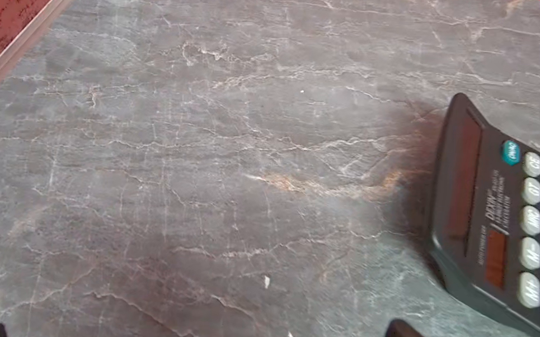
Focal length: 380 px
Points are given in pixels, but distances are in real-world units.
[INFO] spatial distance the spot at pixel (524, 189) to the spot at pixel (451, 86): 11 centimeters
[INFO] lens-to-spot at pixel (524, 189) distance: 27 centimeters
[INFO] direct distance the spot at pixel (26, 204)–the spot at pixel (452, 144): 26 centimeters
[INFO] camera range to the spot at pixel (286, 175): 27 centimeters
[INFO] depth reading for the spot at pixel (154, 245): 23 centimeters
